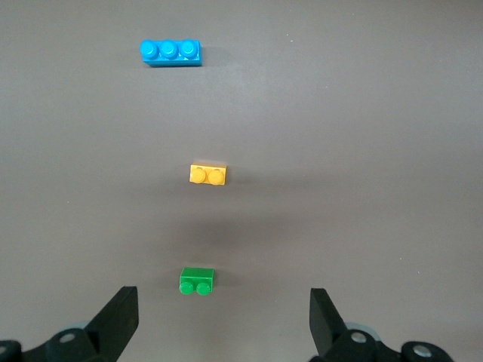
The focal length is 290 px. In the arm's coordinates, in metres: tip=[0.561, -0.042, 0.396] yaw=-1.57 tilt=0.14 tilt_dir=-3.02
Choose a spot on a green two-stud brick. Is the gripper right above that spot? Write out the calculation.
Green two-stud brick: pixel (197, 279)
Going straight down, the gripper lands at: (234, 168)
Gap right in the image ≈ -0.076 m
Gap up in the image ≈ -0.207 m
Image right, in the arm's axes = (cos(yaw), sin(yaw)) = (cos(-1.57), sin(-1.57)) = (0.001, -1.000)
Image up, in the arm's axes = (-sin(yaw), cos(yaw)) = (1.000, 0.001)
Move = gap right × image right + gap up × image up = -0.076 × (0.001, -1.000) + (-0.207) × (1.000, 0.001) = (-0.207, 0.076) m
Goal = tip + move = (0.561, -0.042) + (-0.207, 0.076) = (0.354, 0.034) m
Length of the move = √((-0.207)² + 0.076²) = 0.221 m
Lined up (within 0.02 m)? 0.221 ≥ 0.02, so no
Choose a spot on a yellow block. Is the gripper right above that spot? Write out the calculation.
Yellow block: pixel (201, 173)
Going straight down, the gripper lands at: (234, 168)
Gap right in the image ≈ -0.057 m
Gap up in the image ≈ 0.001 m
Image right, in the arm's axes = (cos(yaw), sin(yaw)) = (cos(-1.57), sin(-1.57)) = (0.001, -1.000)
Image up, in the arm's axes = (-sin(yaw), cos(yaw)) = (1.000, 0.001)
Move = gap right × image right + gap up × image up = -0.057 × (0.001, -1.000) + 0.001 × (1.000, 0.001) = (0.001, 0.057) m
Goal = tip + move = (0.561, -0.042) + (0.001, 0.057) = (0.562, 0.015) m
Length of the move = √(0.001² + 0.057²) = 0.057 m
Lined up (within 0.02 m)? 0.057 ≥ 0.02, so no
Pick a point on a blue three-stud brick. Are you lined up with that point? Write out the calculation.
Blue three-stud brick: pixel (158, 53)
Going straight down, the gripper lands at: (234, 168)
Gap right in the image ≈ -0.119 m
Gap up in the image ≈ 0.200 m
Image right, in the arm's axes = (cos(yaw), sin(yaw)) = (cos(-1.57), sin(-1.57)) = (0.001, -1.000)
Image up, in the arm's axes = (-sin(yaw), cos(yaw)) = (1.000, 0.001)
Move = gap right × image right + gap up × image up = -0.119 × (0.001, -1.000) + 0.200 × (1.000, 0.001) = (0.200, 0.119) m
Goal = tip + move = (0.561, -0.042) + (0.200, 0.119) = (0.761, 0.077) m
Length of the move = √(0.200² + 0.119²) = 0.233 m
Lined up (within 0.02 m)? 0.233 ≥ 0.02, so no
